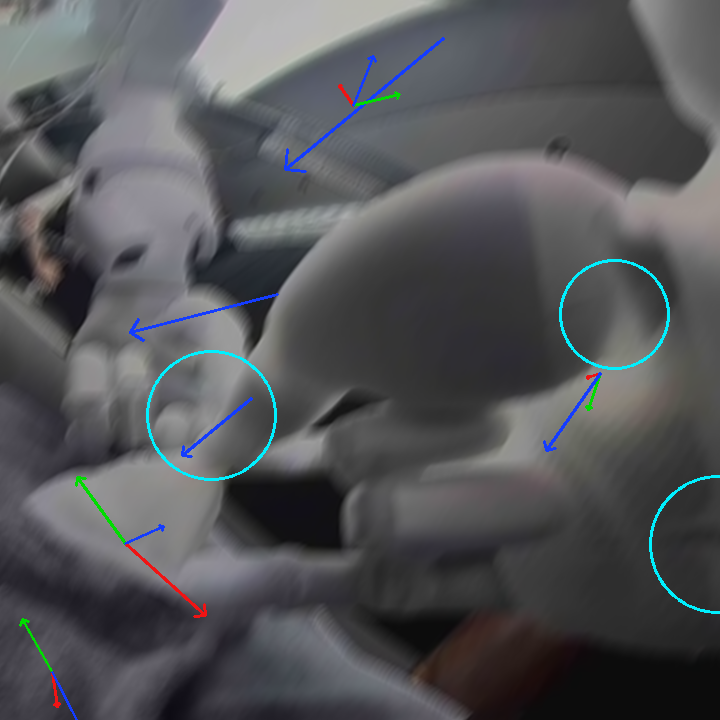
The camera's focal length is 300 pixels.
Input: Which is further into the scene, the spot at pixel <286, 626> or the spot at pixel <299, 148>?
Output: the spot at pixel <299, 148>
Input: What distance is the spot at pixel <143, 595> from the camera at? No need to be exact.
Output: approximately 0.09 metres
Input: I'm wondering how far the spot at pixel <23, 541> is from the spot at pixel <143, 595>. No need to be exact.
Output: approximately 0.05 metres
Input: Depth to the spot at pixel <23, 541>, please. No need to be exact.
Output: approximately 0.07 metres
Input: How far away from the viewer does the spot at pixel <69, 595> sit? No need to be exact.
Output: approximately 0.06 metres
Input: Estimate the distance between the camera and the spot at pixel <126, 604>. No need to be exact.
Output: approximately 0.08 metres
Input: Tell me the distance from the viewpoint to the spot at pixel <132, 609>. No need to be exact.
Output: approximately 0.08 metres
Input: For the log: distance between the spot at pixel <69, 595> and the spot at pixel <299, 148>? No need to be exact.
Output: approximately 0.91 metres
